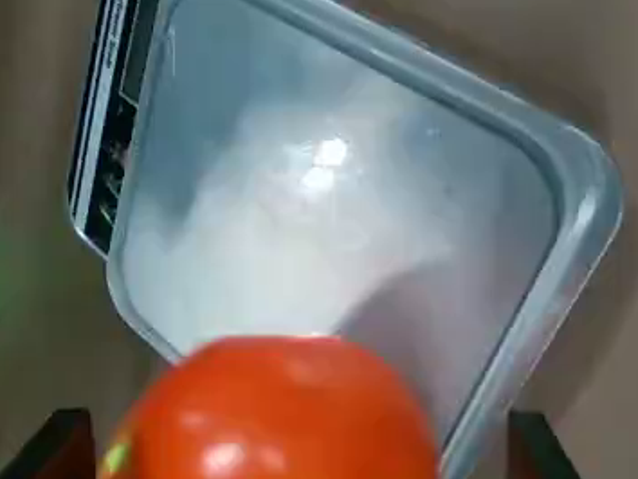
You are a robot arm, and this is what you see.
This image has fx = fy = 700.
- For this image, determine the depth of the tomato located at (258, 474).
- 151 millimeters
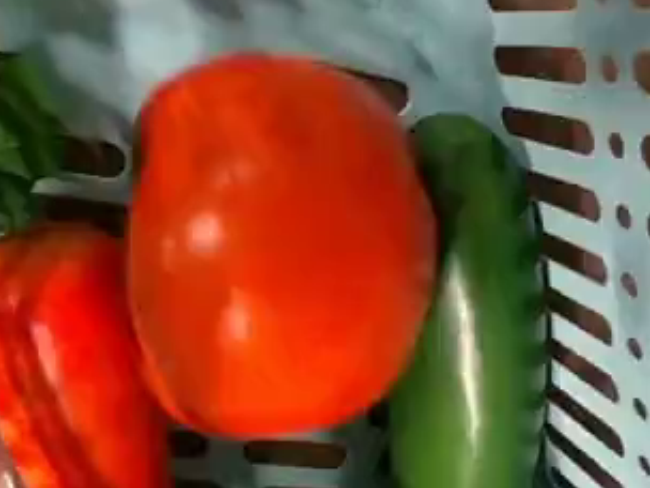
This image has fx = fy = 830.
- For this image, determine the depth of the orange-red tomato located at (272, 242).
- 167 millimeters
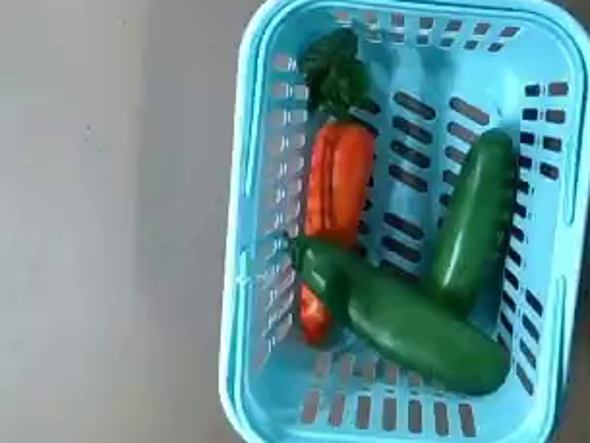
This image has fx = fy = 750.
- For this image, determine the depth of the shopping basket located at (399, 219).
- 563 millimeters
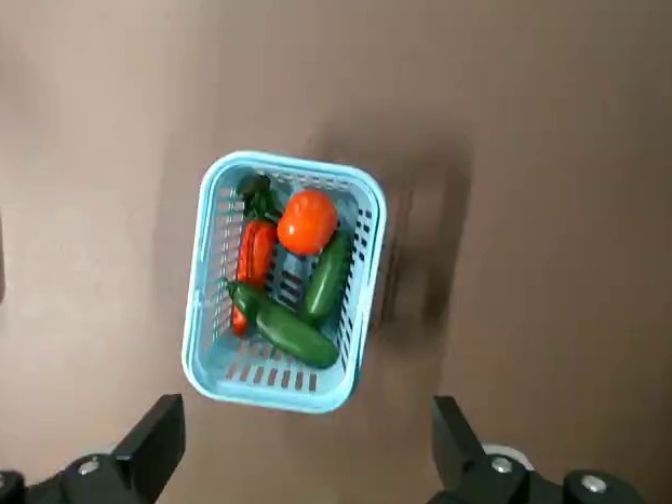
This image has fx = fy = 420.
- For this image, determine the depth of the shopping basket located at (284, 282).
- 604 millimeters
